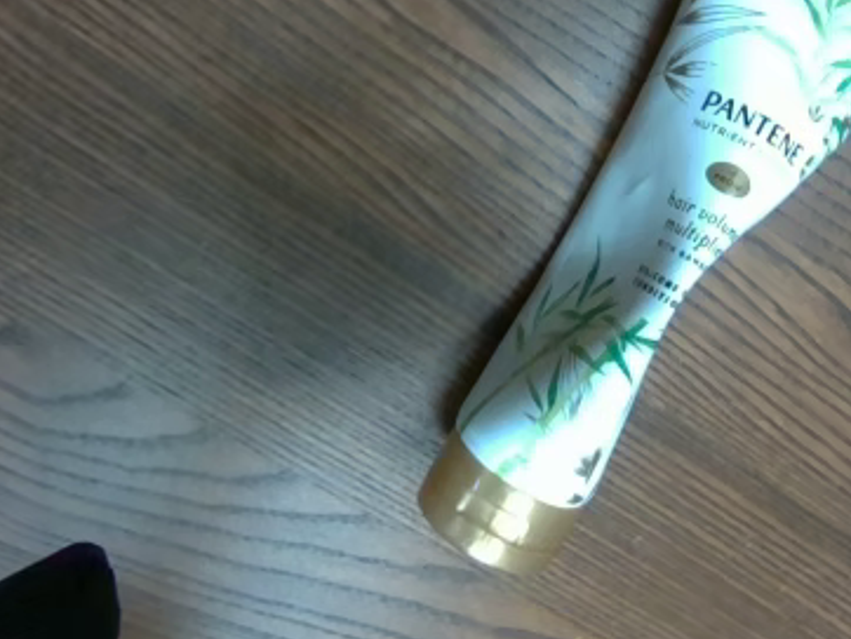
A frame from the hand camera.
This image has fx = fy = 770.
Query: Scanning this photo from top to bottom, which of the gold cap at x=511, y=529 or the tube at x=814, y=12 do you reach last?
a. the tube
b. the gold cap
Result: b.
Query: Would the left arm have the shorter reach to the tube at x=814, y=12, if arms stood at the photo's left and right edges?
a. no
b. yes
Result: a.
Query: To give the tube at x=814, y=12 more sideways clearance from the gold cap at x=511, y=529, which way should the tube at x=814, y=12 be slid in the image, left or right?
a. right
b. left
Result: a.
